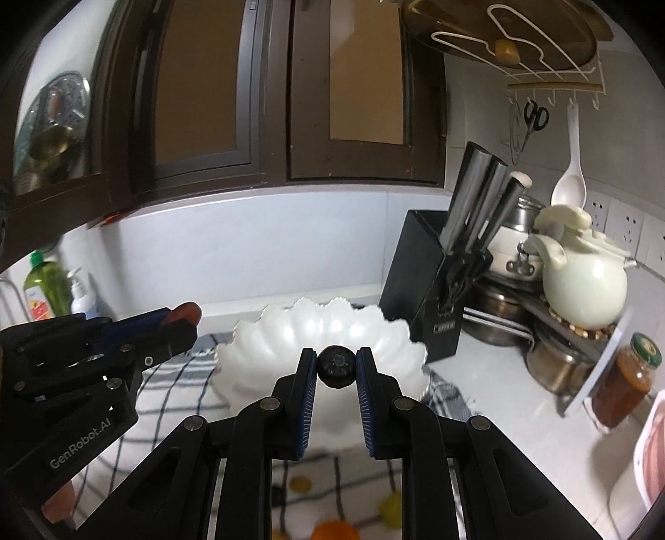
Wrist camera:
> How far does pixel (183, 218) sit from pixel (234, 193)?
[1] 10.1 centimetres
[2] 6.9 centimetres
[1] 10.1 centimetres
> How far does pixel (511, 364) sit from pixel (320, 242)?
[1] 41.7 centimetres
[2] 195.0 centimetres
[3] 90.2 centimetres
[1] 41.7 centimetres
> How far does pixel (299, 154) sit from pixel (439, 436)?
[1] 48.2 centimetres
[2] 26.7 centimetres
[1] 48.2 centimetres
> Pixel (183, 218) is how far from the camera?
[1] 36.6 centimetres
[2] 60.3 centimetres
[1] 36.6 centimetres
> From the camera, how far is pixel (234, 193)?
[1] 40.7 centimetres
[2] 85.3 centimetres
[1] 40.7 centimetres
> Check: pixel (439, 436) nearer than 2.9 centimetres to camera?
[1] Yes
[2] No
[2] No
